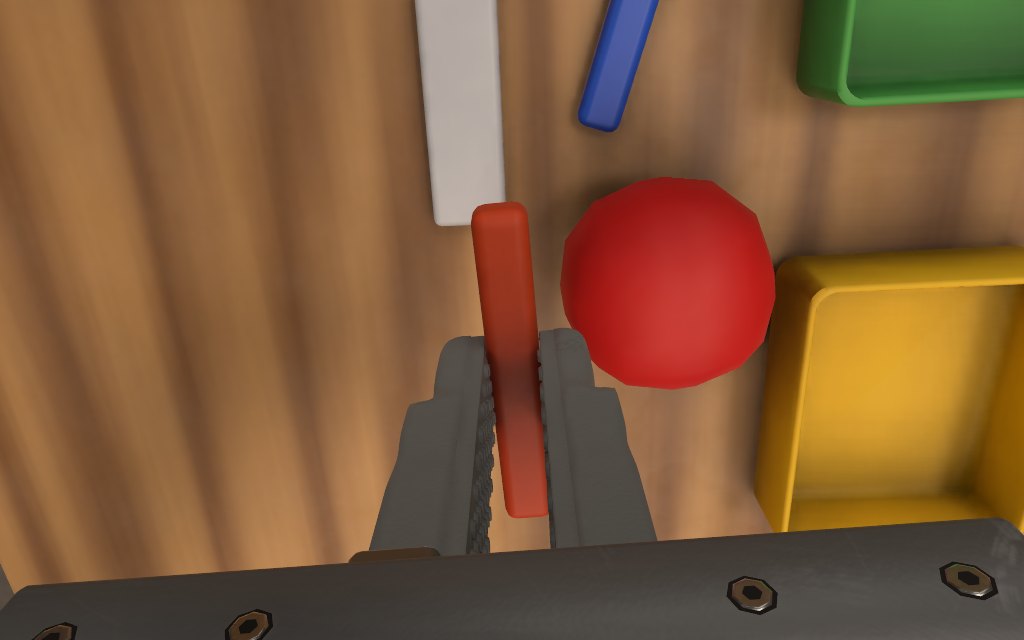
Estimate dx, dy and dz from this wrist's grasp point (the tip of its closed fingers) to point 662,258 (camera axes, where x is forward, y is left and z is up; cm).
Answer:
(3.9, -4.4, 3.0)

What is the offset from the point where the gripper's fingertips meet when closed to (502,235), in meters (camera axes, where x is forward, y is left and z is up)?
(-0.024, 0.003, 0.029)

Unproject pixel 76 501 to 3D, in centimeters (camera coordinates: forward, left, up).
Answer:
(32.2, 20.6, -8.6)

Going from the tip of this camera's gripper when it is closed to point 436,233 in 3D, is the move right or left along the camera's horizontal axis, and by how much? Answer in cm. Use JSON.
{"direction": "left", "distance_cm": 3.1}

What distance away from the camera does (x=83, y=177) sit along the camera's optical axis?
26.1 cm

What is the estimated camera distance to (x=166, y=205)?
0.265 m

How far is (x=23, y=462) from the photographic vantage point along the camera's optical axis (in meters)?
0.313

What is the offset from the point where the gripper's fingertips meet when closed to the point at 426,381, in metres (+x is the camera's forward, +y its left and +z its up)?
(0.132, 0.038, -0.015)

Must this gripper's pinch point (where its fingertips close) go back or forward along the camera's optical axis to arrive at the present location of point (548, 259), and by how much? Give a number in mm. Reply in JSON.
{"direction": "forward", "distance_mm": 110}

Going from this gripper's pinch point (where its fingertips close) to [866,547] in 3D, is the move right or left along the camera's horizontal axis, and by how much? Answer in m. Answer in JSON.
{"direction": "right", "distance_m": 0.036}

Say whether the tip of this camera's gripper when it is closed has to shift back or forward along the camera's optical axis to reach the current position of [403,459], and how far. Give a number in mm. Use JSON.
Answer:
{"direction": "back", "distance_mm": 48}

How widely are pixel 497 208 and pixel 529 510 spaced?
2.99 inches

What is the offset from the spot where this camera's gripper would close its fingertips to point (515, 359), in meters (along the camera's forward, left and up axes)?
(-0.012, 0.000, 0.003)

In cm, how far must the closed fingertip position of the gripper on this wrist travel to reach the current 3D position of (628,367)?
6.7

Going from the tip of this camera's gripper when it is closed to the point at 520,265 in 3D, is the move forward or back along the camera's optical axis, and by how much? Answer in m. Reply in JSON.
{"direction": "back", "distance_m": 0.021}

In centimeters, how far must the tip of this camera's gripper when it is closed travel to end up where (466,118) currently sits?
11.8

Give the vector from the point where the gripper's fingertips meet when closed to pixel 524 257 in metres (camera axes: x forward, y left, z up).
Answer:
(-0.021, -0.002, 0.025)

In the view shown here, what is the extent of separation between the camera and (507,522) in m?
0.325
